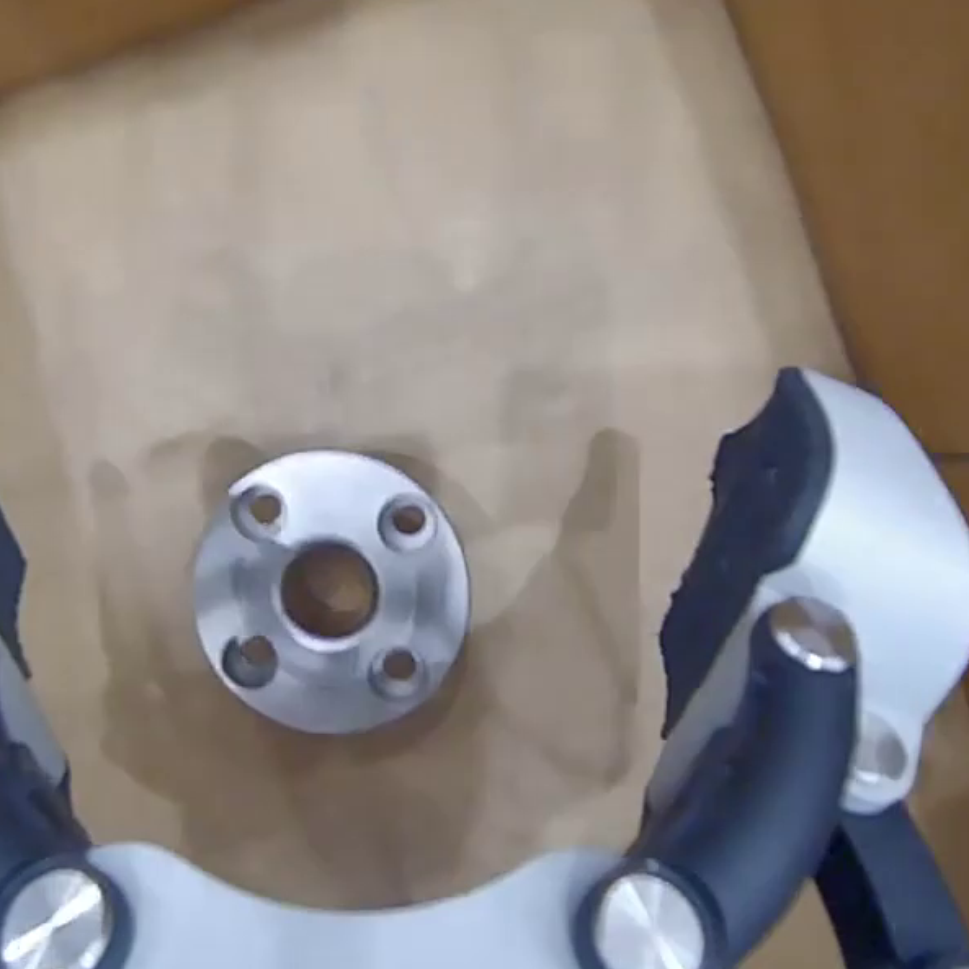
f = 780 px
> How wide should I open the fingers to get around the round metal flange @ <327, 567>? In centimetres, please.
5.5 cm
